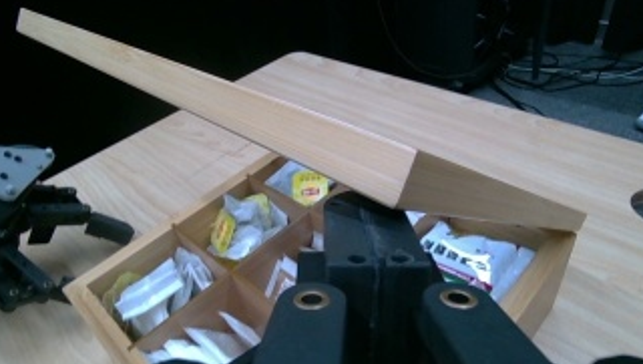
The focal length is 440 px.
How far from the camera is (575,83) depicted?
178.0cm

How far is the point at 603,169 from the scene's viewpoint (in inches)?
15.87

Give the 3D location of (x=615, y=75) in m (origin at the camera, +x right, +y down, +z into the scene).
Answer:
(1.200, -0.434, 1.778)

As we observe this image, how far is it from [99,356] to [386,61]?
1696 mm

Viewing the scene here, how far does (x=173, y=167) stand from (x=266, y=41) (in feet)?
2.901

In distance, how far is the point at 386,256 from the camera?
0.078 metres

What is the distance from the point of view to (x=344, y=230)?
90mm

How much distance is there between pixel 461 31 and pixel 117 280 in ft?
5.243

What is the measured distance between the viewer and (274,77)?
2.162ft

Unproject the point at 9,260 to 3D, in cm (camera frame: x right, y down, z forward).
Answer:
(-23.5, 5.9, 32.4)

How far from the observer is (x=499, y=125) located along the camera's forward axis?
48.0 cm

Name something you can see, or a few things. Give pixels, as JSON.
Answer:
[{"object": "lid", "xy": [300, 139]}]

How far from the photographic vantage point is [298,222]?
0.985 ft

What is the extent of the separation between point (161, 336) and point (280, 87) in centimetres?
44.4

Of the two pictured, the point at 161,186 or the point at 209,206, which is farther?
the point at 161,186

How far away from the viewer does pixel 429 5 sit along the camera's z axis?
5.275 ft

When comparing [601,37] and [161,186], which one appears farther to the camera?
[601,37]

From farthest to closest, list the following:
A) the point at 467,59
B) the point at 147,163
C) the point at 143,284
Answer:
the point at 467,59 > the point at 147,163 > the point at 143,284
